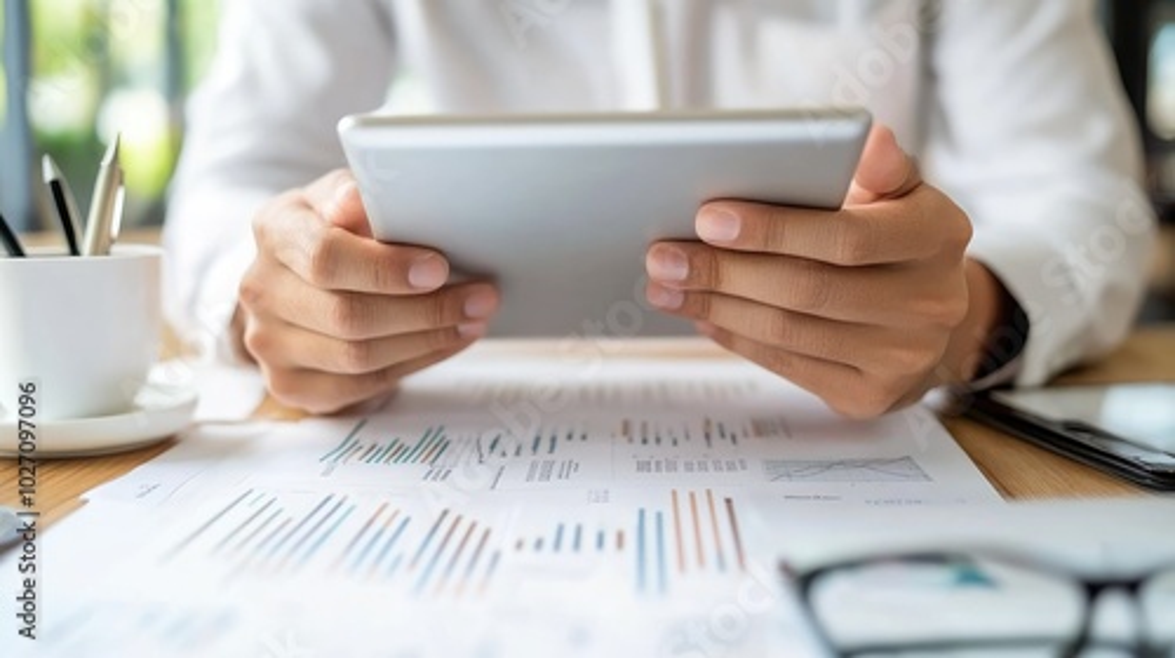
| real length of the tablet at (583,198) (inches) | 8.5 |
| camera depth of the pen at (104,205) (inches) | 31.5 |
